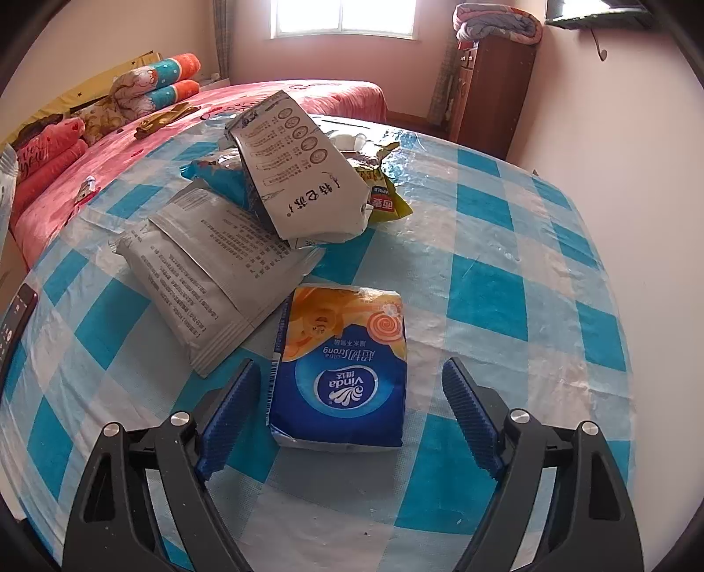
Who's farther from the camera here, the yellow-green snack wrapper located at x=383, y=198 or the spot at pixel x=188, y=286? the yellow-green snack wrapper located at x=383, y=198
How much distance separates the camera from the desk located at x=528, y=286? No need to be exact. 165 millimeters, roughly.
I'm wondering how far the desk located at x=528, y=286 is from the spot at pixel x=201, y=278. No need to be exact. Roughly 207 millimeters.
